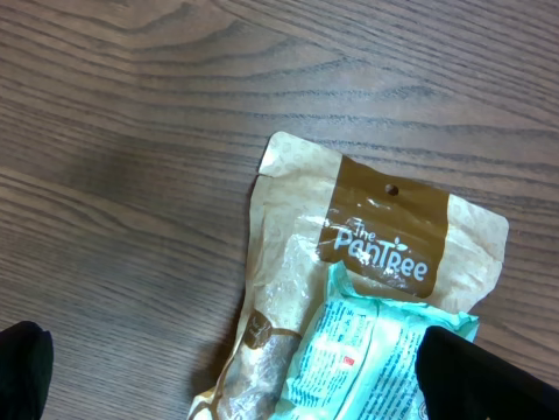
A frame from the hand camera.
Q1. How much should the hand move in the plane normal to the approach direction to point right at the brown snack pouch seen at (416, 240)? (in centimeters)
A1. right: 10.6 cm and down: 3.5 cm

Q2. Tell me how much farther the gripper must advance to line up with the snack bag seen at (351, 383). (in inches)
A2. about 2.6 in

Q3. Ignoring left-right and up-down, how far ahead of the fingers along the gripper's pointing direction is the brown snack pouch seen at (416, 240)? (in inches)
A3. about 4.4 in

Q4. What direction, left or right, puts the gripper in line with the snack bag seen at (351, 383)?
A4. right

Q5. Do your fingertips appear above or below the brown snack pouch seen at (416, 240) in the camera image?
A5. below

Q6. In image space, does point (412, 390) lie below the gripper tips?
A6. yes

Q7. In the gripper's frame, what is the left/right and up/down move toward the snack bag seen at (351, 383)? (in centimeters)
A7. right: 6.6 cm and down: 9.6 cm

